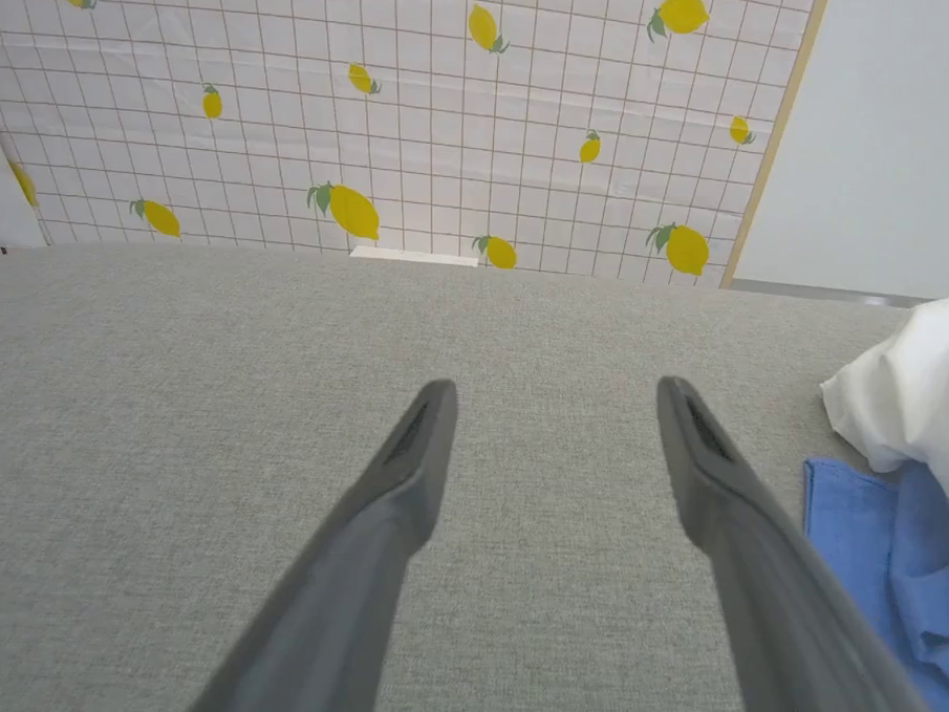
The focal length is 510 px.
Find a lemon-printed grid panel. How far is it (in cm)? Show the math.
Location: (394, 126)
Edge pixels: (2, 144), (769, 144)
Apparent span = 769 - 2 = 767 px
Physical span ~ 125.2 cm
Distance from the camera = focal length * physical span / apparent span = 510 * 125.2 / 767 = 83.2 cm
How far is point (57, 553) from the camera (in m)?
0.17
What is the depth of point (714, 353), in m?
0.33
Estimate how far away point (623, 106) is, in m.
0.79
